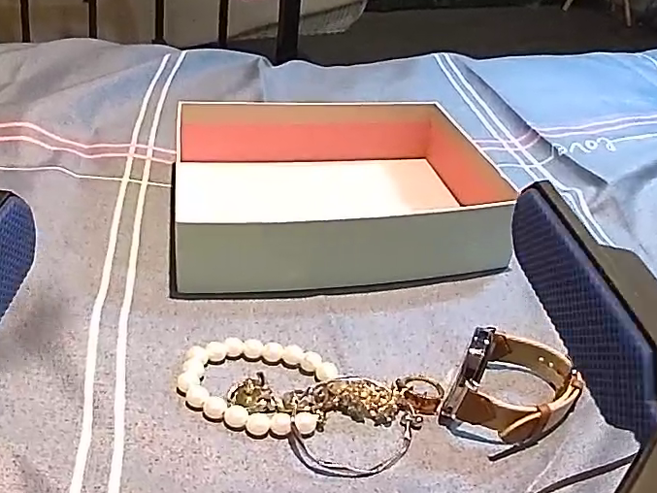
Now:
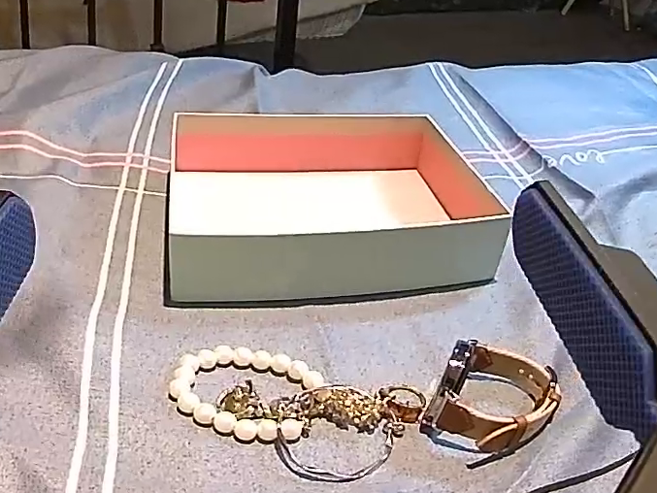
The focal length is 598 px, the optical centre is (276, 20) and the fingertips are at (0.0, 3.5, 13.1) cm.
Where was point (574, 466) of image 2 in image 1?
[600, 455]
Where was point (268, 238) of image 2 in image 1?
[276, 226]
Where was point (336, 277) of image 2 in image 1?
[346, 266]
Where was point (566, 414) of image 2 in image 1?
[588, 402]
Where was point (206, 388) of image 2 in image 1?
[215, 381]
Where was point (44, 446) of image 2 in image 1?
[46, 444]
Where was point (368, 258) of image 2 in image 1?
[379, 247]
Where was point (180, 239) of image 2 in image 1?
[186, 229]
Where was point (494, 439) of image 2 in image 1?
[517, 428]
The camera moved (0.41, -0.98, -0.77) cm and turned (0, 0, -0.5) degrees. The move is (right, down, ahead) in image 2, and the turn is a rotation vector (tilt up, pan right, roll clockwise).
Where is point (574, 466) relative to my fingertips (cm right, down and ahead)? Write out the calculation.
Same point in image 1: (600, 455)
Lens distortion: too large to triangulate
Estimated depth ≈ 17.2 cm
Right of the camera ≈ 12.4 cm
Down from the camera ≈ 18.5 cm
Offset = (right, down, depth) - fingertips = (12.4, 18.5, 17.2) - (0.0, 3.5, 13.1) = (12.4, 15.0, 4.1) cm
Is that point where the fingertips would close? no
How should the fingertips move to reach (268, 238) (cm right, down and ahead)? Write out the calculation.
Same point in image 1: (276, 226)
Lens distortion: too large to triangulate
Estimated depth ≈ 29.3 cm
Right of the camera ≈ -0.4 cm
Down from the camera ≈ 11.2 cm
Offset = (right, down, depth) - fingertips = (-0.4, 11.2, 29.3) - (0.0, 3.5, 13.1) = (-0.4, 7.7, 16.2) cm
Is that point where the fingertips would close? no
